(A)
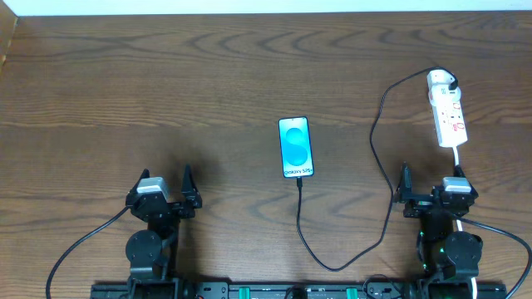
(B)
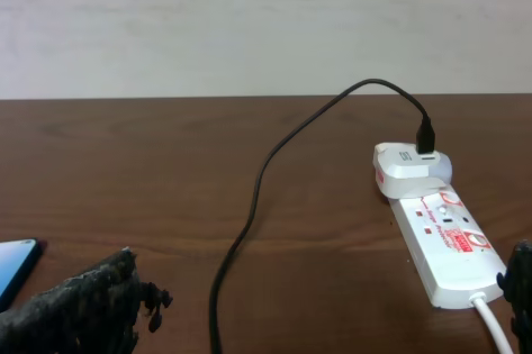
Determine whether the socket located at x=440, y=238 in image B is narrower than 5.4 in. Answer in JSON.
{"value": true}

